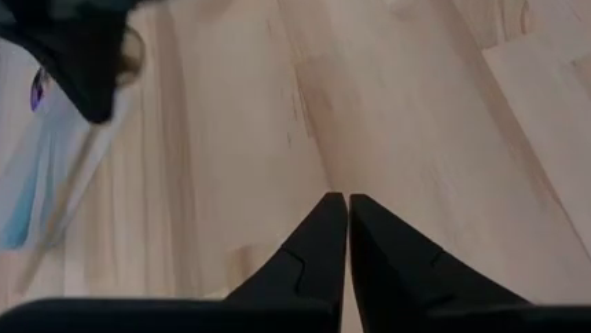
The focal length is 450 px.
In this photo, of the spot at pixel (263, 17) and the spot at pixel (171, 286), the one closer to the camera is the spot at pixel (171, 286).
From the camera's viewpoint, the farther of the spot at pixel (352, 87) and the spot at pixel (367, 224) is the spot at pixel (352, 87).
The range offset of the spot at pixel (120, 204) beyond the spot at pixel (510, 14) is 8.7cm.
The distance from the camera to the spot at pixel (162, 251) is 37.2cm.
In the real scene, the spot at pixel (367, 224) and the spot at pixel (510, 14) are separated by 30.3cm, point to point.
